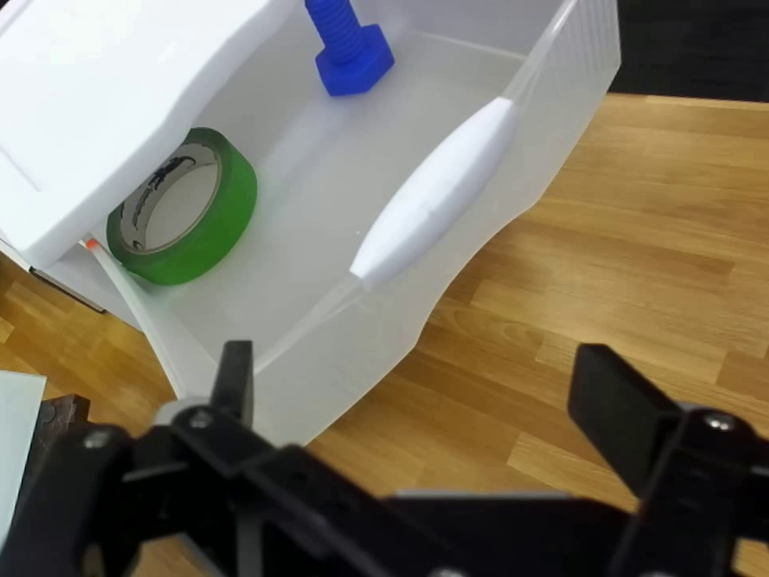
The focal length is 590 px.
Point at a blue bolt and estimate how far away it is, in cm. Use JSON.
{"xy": [350, 67], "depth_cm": 36.2}
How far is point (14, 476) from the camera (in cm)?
39.5
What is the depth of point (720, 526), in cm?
8.2
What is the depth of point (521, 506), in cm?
9.5
